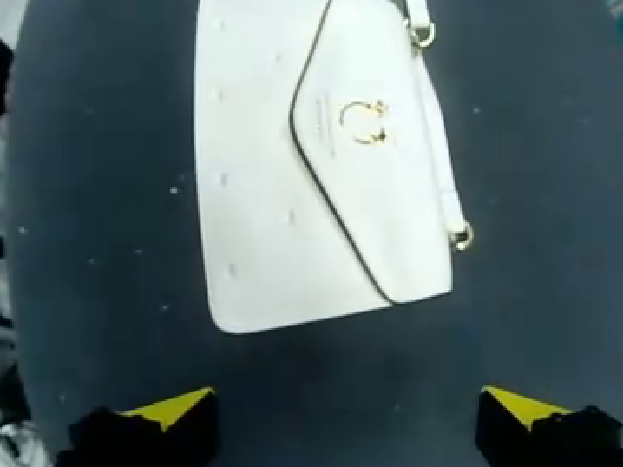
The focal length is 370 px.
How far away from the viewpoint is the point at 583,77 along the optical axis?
28.7 centimetres

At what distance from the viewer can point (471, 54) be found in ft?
0.868

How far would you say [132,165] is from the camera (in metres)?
0.223

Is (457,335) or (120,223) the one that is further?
(457,335)

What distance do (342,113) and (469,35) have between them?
18.2cm

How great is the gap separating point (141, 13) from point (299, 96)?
0.176m

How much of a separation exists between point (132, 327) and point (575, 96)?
43.2 cm

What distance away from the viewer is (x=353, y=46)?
0.193 meters

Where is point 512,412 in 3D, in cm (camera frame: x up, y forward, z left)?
(-5.0, 8.3, -5.6)

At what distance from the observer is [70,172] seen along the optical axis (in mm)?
216

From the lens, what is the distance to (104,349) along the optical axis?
209 mm

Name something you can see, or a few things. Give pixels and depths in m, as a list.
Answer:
- bag (314,174): 0.180 m

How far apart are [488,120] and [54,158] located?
13.00 inches

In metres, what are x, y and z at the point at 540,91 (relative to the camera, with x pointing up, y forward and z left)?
(0.136, 0.273, -0.206)

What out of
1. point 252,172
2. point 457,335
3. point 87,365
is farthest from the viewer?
point 457,335

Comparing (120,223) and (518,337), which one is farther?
(518,337)

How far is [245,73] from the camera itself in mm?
183

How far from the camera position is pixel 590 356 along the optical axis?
25.8cm
